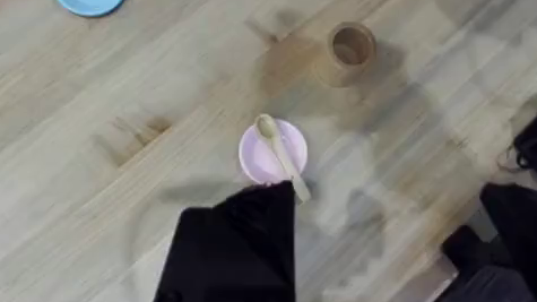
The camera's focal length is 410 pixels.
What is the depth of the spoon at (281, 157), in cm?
46.6
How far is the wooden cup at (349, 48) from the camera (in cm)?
46.3
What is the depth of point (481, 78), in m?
0.539
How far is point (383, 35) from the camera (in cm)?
52.4
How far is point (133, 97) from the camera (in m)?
0.465
